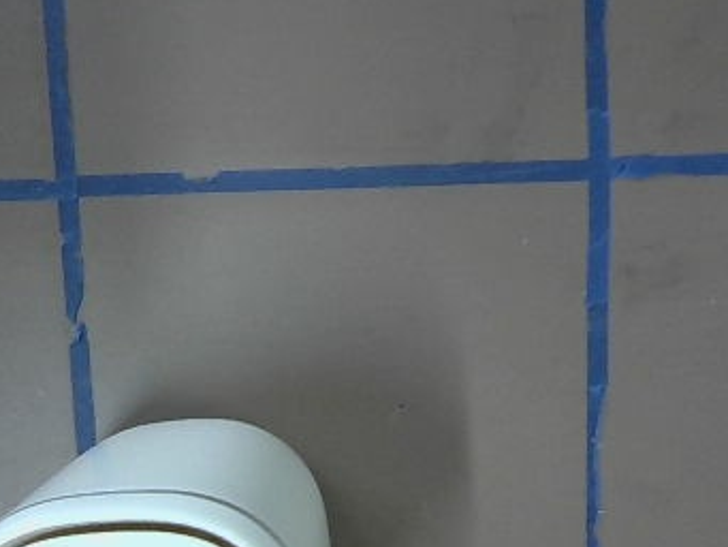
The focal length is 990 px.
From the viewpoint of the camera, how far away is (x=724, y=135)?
0.44 m

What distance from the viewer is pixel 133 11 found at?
0.44 m

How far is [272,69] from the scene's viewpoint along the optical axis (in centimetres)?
44.4

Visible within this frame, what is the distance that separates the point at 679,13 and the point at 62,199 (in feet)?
0.94

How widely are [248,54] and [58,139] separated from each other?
95mm

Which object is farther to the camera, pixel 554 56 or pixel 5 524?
pixel 554 56

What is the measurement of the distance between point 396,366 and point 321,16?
0.16m

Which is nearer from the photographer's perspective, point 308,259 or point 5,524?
point 5,524

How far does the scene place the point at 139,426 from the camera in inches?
18.04

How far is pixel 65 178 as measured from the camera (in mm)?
455

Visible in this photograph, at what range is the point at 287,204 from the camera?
0.45 m

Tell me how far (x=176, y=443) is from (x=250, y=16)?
0.19m

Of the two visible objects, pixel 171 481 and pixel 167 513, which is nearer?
pixel 167 513

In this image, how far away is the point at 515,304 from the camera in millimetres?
454

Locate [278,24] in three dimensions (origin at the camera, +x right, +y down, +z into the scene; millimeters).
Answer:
(-38, -110, 442)

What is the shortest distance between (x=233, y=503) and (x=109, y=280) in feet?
0.50

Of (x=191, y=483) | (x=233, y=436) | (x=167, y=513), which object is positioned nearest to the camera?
(x=167, y=513)

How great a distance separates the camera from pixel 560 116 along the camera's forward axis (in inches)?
17.38

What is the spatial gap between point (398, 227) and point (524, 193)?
0.06m

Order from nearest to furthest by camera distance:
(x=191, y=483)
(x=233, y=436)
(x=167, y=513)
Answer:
1. (x=167, y=513)
2. (x=191, y=483)
3. (x=233, y=436)

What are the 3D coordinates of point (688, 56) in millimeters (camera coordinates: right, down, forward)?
(142, -95, 435)

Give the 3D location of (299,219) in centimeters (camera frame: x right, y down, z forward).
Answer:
(-2.9, -2.5, 45.3)

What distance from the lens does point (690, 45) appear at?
1.427ft
